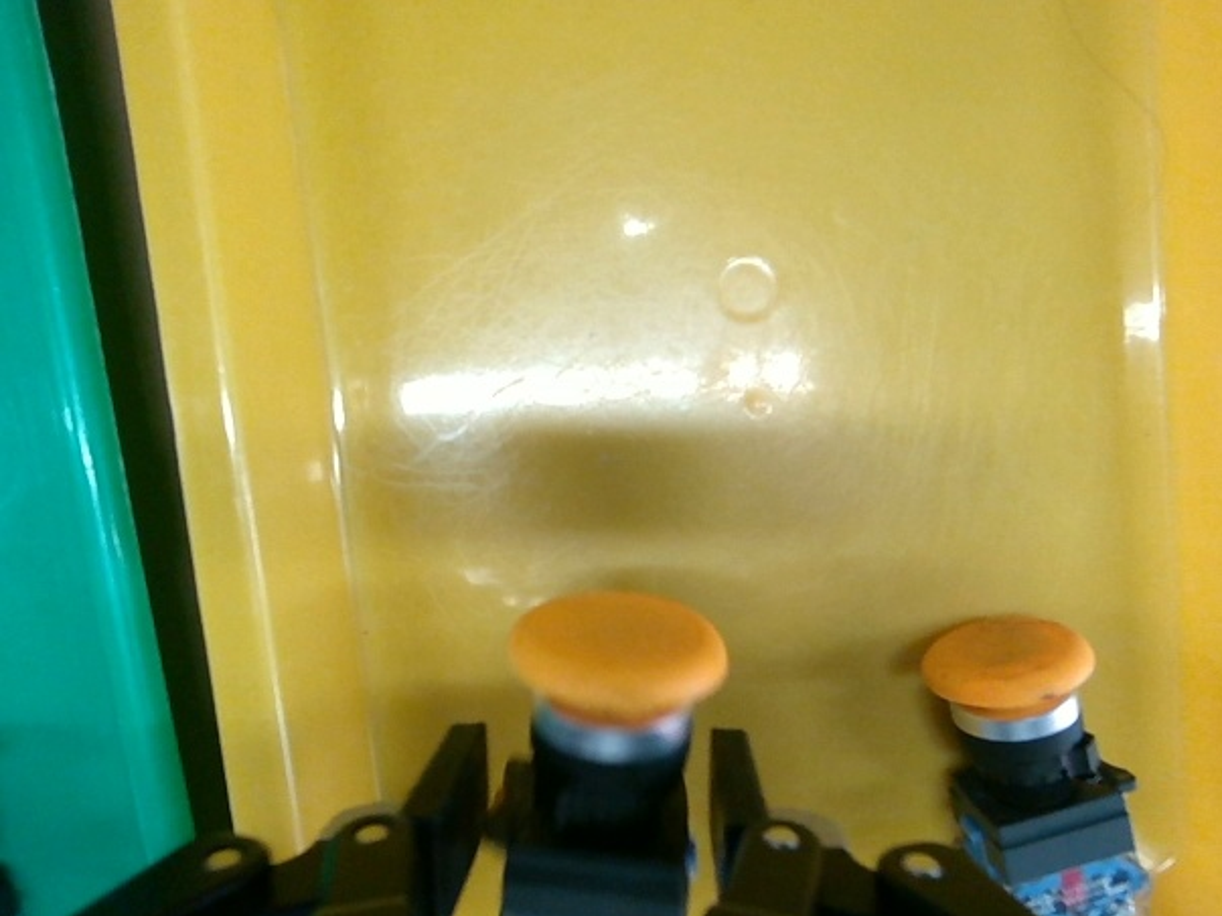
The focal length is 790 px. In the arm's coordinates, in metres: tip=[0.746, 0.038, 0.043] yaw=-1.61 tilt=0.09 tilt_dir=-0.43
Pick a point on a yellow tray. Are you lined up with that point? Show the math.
Yellow tray: pixel (854, 327)
Going straight down, the gripper lands at: (601, 773)
Gap right in the image ≈ 0.065 m
Gap up in the image ≈ 0.099 m
Image right, in the arm's axes = (cos(yaw), sin(yaw)) = (cos(-1.61), sin(-1.61)) = (-0.039, -0.999)
Image up, in the arm's axes = (-sin(yaw), cos(yaw)) = (0.999, -0.039)
Move = gap right · image right + gap up · image up = 0.065 · (-0.039, -0.999) + 0.099 · (0.999, -0.039) = (0.096, -0.069) m
Goal = tip + move = (0.746, 0.038) + (0.096, -0.069) = (0.842, -0.031) m
Distance to move = √(0.096² + (-0.069)²) = 0.118 m
Lined up (within 0.02 m)? 0.118 ≥ 0.02, so no
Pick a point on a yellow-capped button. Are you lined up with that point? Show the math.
Yellow-capped button: pixel (615, 657)
Going straight down, the gripper lands at: (601, 773)
Gap right in the image ≈ 0.003 m
Gap up in the image ≈ 0.029 m
Image right, in the arm's axes = (cos(yaw), sin(yaw)) = (cos(-1.61), sin(-1.61)) = (-0.039, -0.999)
Image up, in the arm's axes = (-sin(yaw), cos(yaw)) = (0.999, -0.039)
Move = gap right · image right + gap up · image up = 0.003 · (-0.039, -0.999) + 0.029 · (0.999, -0.039) = (0.029, -0.004) m
Goal = tip + move = (0.746, 0.038) + (0.029, -0.004) = (0.775, 0.034) m
Distance to move = √(0.029² + (-0.004)²) = 0.029 m
Lined up (within 0.02 m)? 0.029 ≥ 0.02, so no
